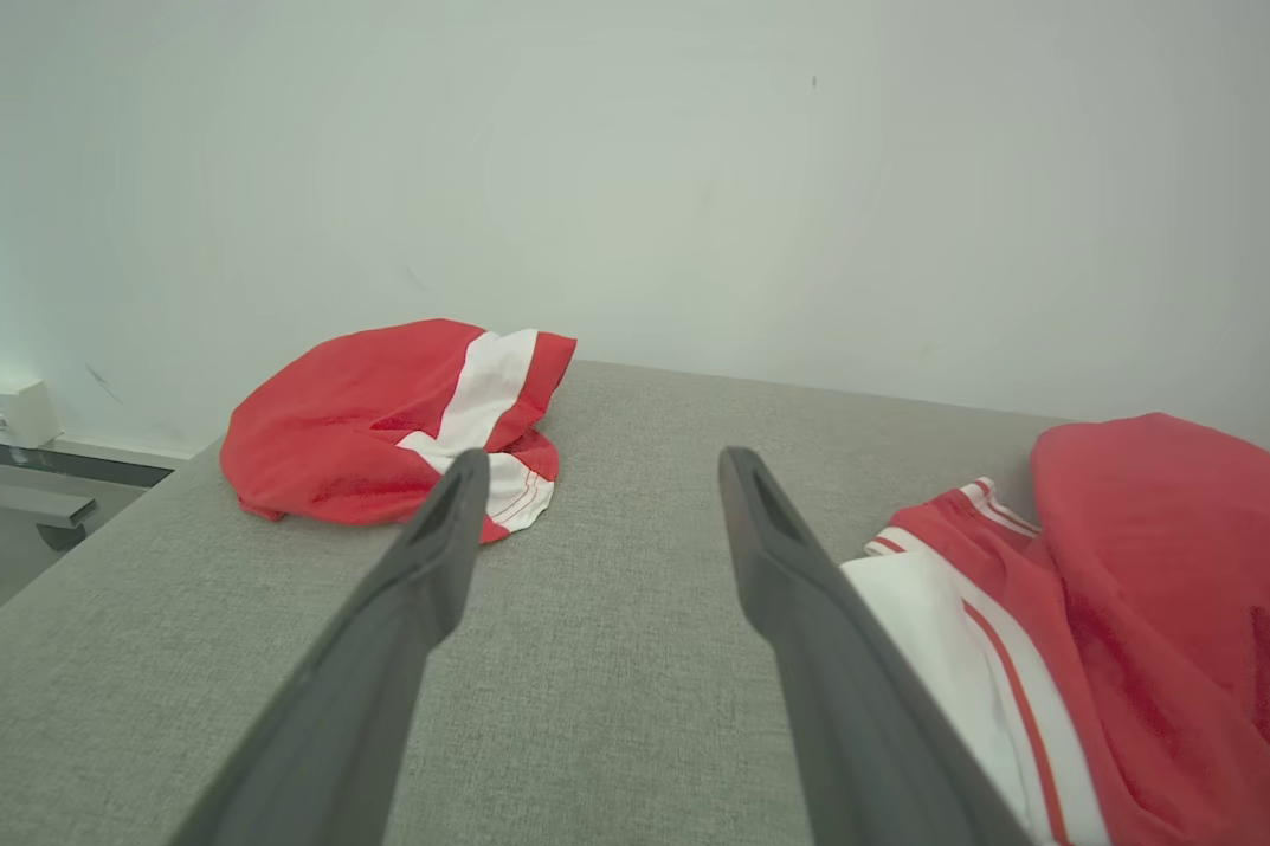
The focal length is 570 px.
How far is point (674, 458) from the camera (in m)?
0.357
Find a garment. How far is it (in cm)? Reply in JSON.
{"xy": [1164, 569], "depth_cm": 24.7}
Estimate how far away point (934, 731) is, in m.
0.059
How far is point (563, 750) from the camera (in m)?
0.206
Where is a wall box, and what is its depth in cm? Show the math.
Pixel: (11, 409)
Endpoints: (3, 380), (25, 448)
Apparent size = √((25 - 3)² + (448 - 380)²) = 71 px
Real size ≈ 10.1 cm
Distance = focal length · real size / apparent size = 570 · 10.1 / 71 = 81.1 cm
